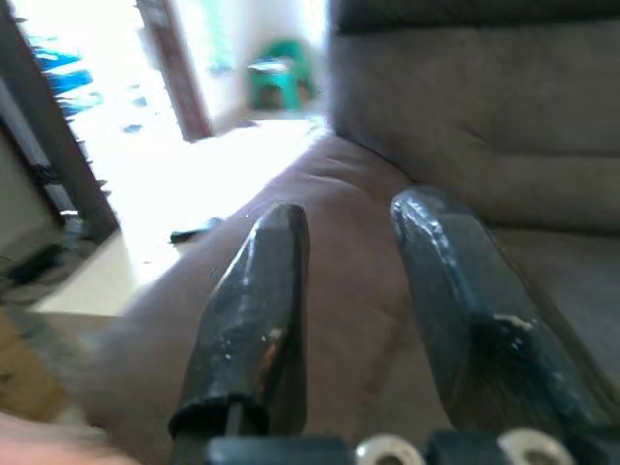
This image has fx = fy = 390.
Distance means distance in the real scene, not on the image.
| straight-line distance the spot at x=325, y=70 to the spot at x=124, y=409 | 604 mm |
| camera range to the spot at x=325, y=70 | 697 mm |
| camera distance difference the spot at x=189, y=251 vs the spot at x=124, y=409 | 150 mm |
